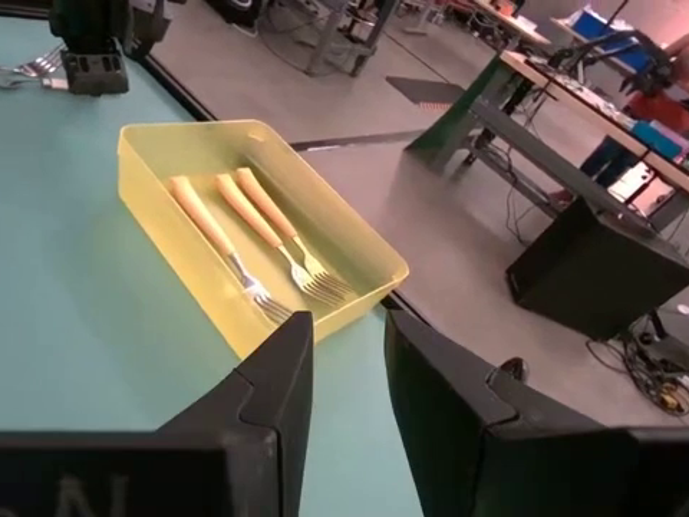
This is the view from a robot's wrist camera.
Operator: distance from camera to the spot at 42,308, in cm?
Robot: 32.5 centimetres
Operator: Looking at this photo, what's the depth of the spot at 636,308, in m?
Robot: 2.484 metres
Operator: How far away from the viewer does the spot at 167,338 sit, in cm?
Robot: 35.9 centimetres
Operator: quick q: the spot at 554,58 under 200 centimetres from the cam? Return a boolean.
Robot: false
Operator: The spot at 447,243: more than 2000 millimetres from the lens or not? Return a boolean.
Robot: true
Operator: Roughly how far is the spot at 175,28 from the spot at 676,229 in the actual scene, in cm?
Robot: 320.4 centimetres
